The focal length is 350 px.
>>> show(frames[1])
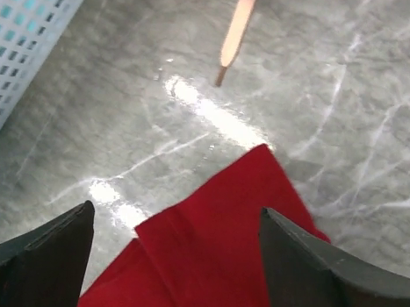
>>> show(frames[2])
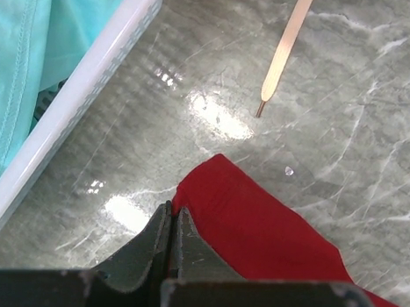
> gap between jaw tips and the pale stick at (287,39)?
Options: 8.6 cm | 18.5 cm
18.5 cm
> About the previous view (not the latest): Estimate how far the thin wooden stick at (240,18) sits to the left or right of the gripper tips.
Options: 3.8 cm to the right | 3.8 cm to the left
3.8 cm to the right
